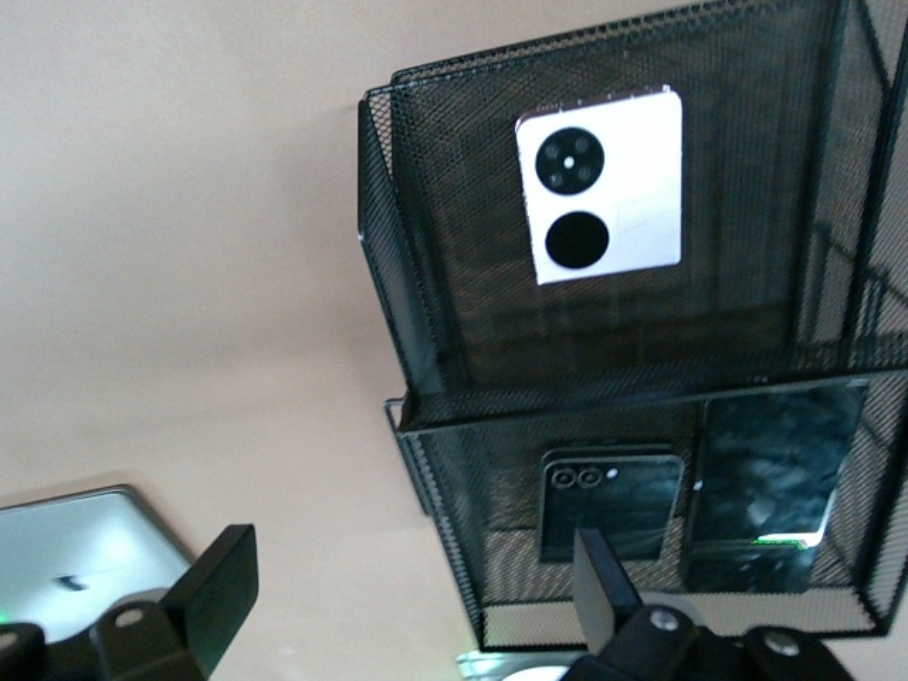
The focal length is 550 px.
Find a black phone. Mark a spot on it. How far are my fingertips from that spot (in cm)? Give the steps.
Where the fingertips would meet: pixel (421, 542), depth ≈ 16.4 cm
Black phone: pixel (616, 490), depth ≈ 28.8 cm
Ahead = object depth - fingertip depth = 28.8 - 16.4 = 12.4 cm
Right of the fingertips ≈ 9.5 cm
Down from the fingertips ≈ 1.8 cm
Distance = √(ahead² + right² + down²) = √(12.4² + 9.5² + 1.8²) = 15.7 cm
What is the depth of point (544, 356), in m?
0.410
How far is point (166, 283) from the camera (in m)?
0.401
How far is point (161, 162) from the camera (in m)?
0.353
